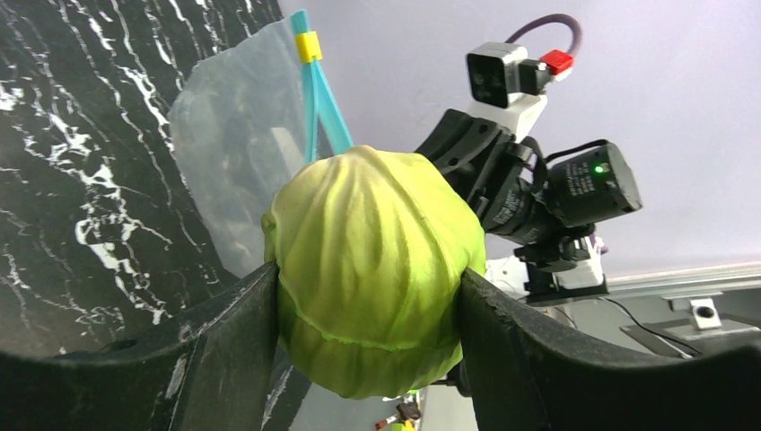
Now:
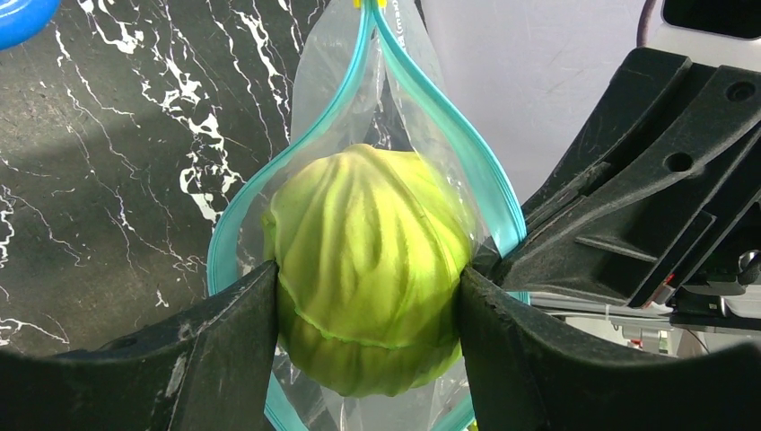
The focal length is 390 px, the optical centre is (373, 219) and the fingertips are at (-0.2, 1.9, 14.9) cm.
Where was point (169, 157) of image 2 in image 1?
[61, 210]
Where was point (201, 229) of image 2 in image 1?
[104, 279]
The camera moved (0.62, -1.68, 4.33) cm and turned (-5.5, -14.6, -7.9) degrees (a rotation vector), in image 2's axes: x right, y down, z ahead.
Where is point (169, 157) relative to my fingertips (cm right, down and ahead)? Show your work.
Same point in image 1: (61, 210)
Lens distortion: small
With the camera's turn undone = (61, 210) rotated by (5.5, 14.6, 7.9) degrees = (202, 145)
Disparity in x = 202 - 169 = 33 px
Pixels from centre = 202 - 373 = -171 px
Depth = (focal length × move right - pixels from centre × move ahead) / disparity = (390 × 0.62 - (-171) × 4.33) / 33 = (241.8 - (-740.43)) / 33 = 982.23 / 33 = 29.8 cm
Right of the camera ≈ -15.8 cm
Down from the camera ≈ -4.8 cm
From the fingertips = (right, down, depth) - fingertips = (-15.8, -4.8, 29.8) - (-0.2, 1.9, 14.9) = (-15.6, -6.7, 14.9) cm
Between the fingers? no
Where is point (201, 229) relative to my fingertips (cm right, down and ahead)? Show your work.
Same point in image 1: (104, 279)
Lens distortion: small, but there's too little parallax to triangulate reliably
Depth by eye ≈ 33.0 cm
Right of the camera ≈ -14.7 cm
Down from the camera ≈ 0.9 cm
From the fingertips = (right, down, depth) - fingertips = (-14.7, 0.9, 33.0) - (-0.2, 1.9, 14.9) = (-14.5, -1.0, 18.1) cm
Between the fingers? no
